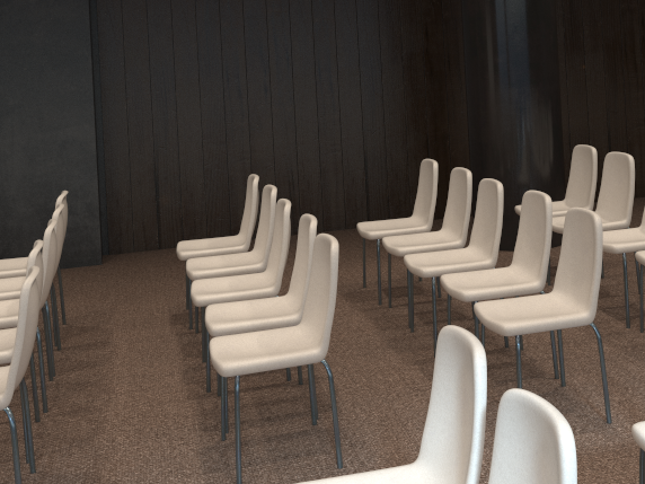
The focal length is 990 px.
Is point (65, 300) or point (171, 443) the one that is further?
point (65, 300)

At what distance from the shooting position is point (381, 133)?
9429 millimetres

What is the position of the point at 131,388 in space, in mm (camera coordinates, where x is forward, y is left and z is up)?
(5550, 985, -734)

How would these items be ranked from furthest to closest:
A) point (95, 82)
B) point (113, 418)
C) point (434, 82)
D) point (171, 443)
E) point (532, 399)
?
point (434, 82) → point (95, 82) → point (113, 418) → point (171, 443) → point (532, 399)

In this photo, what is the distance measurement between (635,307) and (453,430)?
3614 mm

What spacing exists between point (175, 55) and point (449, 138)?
8.94 ft

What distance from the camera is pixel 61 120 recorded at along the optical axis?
8.46 metres

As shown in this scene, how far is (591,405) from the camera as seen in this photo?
187 inches

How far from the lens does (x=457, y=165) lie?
963 cm

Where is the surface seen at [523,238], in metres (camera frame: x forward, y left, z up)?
(5.40, -1.09, 0.01)

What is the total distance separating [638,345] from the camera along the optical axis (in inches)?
217

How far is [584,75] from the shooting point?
973cm

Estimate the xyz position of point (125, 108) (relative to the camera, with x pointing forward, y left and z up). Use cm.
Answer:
(893, 175, 118)

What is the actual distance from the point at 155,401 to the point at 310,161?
4.35 meters

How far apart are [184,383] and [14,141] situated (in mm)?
3728

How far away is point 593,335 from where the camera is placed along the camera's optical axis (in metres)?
5.76

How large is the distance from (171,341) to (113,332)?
511 mm

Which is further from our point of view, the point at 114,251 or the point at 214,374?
the point at 114,251

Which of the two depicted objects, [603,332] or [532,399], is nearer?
[532,399]

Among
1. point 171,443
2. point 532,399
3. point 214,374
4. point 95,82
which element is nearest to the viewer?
point 532,399

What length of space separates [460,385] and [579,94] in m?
7.38

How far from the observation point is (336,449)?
4331 millimetres

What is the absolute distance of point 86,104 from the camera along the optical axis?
8.47 m
